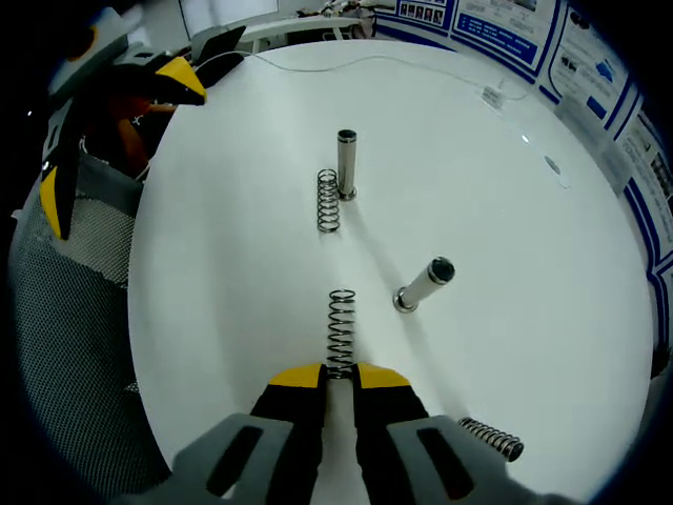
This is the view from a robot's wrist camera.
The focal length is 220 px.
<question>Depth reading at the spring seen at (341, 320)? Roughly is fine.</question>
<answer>Around 132 mm.</answer>
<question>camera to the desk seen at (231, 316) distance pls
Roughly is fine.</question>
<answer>The desk seen at (231, 316) sits about 131 mm away.</answer>
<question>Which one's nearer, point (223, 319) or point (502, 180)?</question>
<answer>Point (223, 319).</answer>
